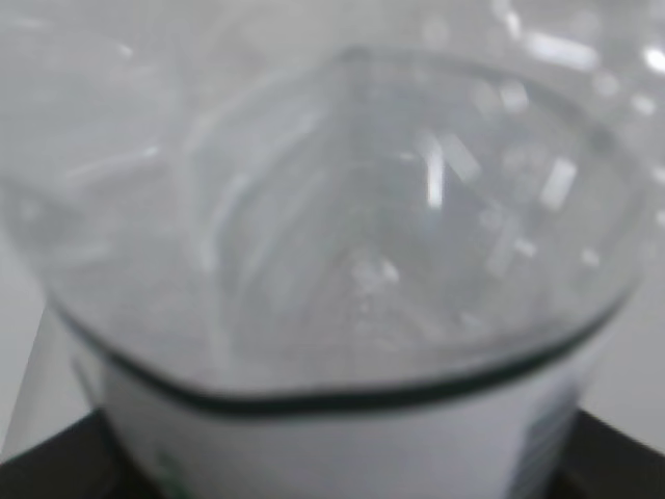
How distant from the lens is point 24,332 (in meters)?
0.358

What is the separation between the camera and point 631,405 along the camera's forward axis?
0.863 ft

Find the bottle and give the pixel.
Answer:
(343, 261)

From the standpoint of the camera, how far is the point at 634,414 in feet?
0.856
